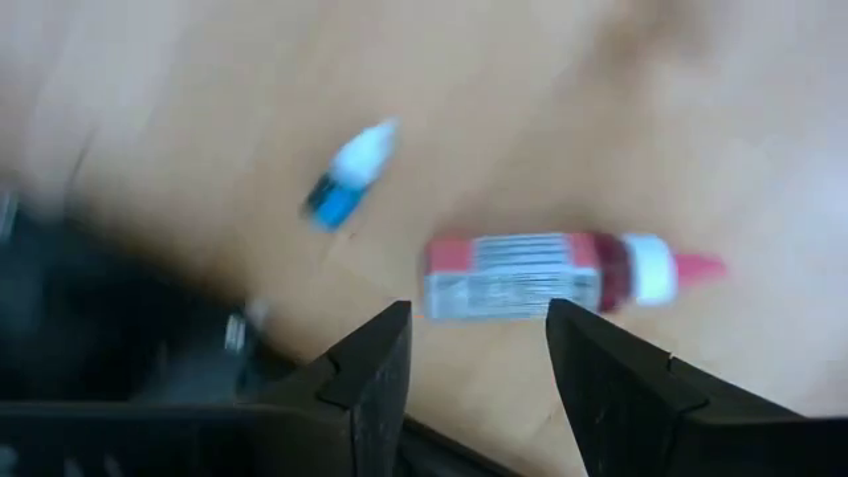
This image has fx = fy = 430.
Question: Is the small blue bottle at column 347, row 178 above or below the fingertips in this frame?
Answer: above

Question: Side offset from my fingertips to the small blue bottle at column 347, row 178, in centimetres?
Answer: left by 4 cm

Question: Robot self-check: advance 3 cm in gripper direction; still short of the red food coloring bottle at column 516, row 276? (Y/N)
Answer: Y

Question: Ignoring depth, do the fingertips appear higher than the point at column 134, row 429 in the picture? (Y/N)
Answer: Y

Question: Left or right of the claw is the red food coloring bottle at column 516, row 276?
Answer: right

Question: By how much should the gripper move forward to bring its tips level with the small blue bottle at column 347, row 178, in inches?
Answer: 3 in

